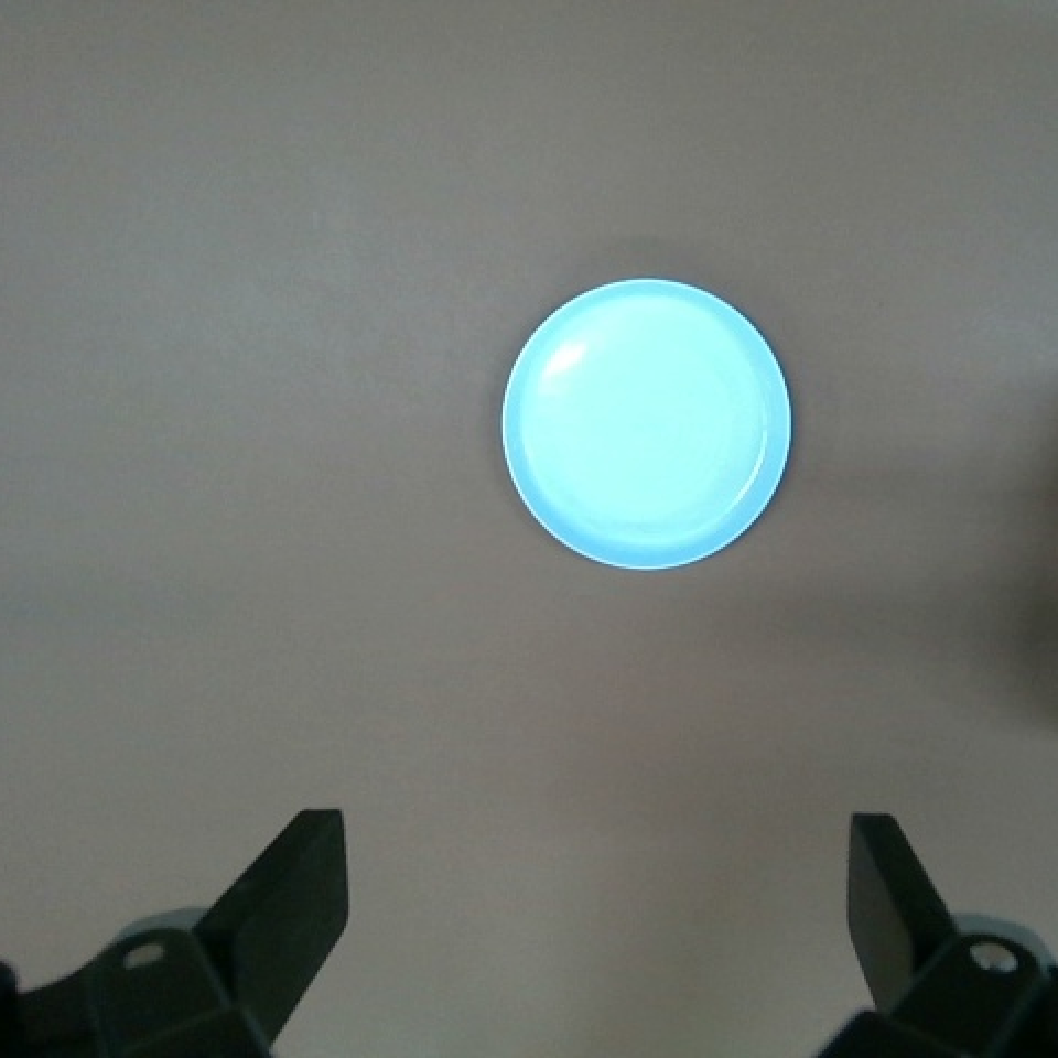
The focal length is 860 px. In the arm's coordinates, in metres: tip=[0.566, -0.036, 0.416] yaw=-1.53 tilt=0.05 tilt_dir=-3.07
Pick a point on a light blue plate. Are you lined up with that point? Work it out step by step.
Light blue plate: at (646, 413)
Spot straight below the gripper: (634, 546)
Gap right in the picture ≈ 0.010 m
Gap up in the picture ≈ 0.088 m
Picture right, in the arm's axes = (cos(yaw), sin(yaw)) = (cos(-1.53), sin(-1.53)) = (0.041, -0.999)
Picture up, in the arm's axes = (-sin(yaw), cos(yaw)) = (0.999, 0.041)
Move = gap right × picture right + gap up × picture up = 0.010 × (0.041, -0.999) + 0.088 × (0.999, 0.041) = (0.088, -0.006) m
Goal = tip + move = (0.566, -0.036) + (0.088, -0.006) = (0.654, -0.042) m
Length of the move = √(0.088² + (-0.006)²) = 0.088 m
Lined up (within 0.02 m)? 0.088 ≥ 0.02, so no
